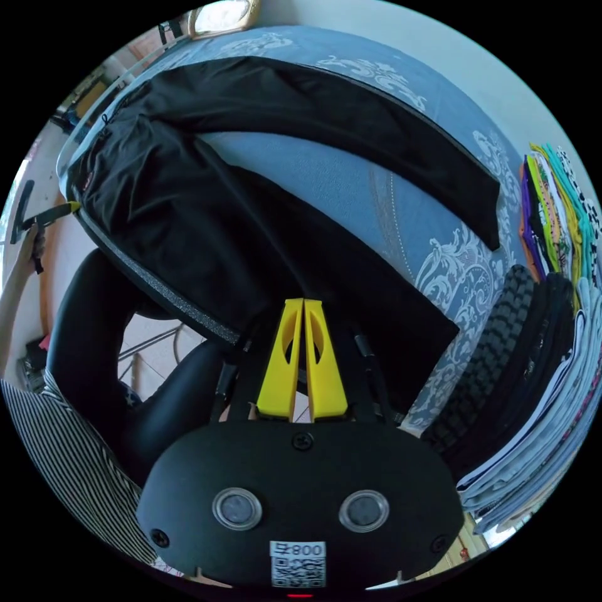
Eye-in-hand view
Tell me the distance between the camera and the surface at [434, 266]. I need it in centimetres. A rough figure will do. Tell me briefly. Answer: Somewhere near 26 cm.
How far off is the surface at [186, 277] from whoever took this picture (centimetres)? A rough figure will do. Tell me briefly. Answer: About 24 cm.
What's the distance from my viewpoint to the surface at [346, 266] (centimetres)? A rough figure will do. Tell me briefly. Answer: It's about 25 cm away.
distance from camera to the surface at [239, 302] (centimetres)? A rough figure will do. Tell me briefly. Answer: About 24 cm from the camera.
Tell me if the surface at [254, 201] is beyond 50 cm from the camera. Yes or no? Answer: no
